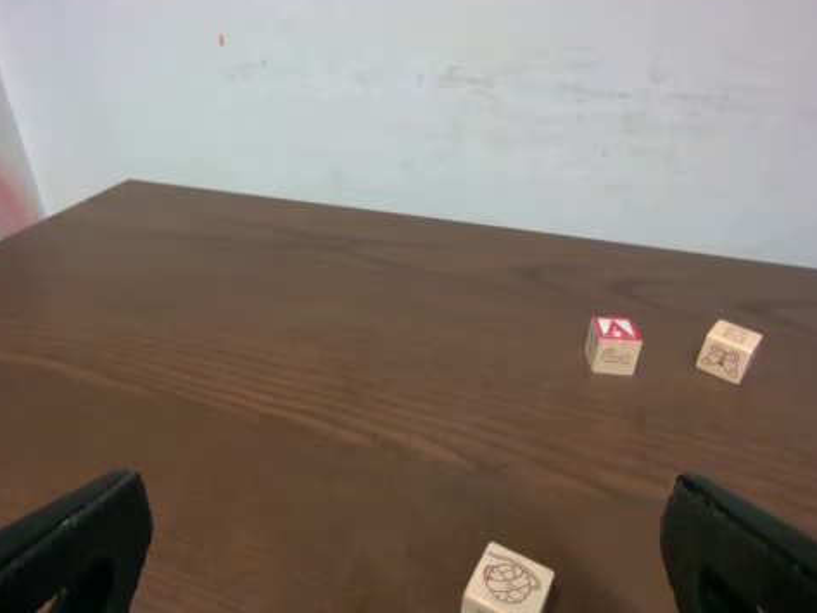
<question>State whether the plain block at (729, 351) appears left or right of the gripper. Format: JSON</question>
<answer>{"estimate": "right"}</answer>
<question>need to line up on the pale block at (510, 581), how much each way
Report lengths in centimetres. Roughly is fine. Format: JSON Use signs: + is right and up.</question>
<answer>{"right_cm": 5, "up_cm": -14}</answer>
<question>How far is the pale block at (510, 581) beyond where the jaws currently end, along the gripper axis, in centimetres? Roughly is fine. Format: JSON</question>
<answer>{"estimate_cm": 9}</answer>
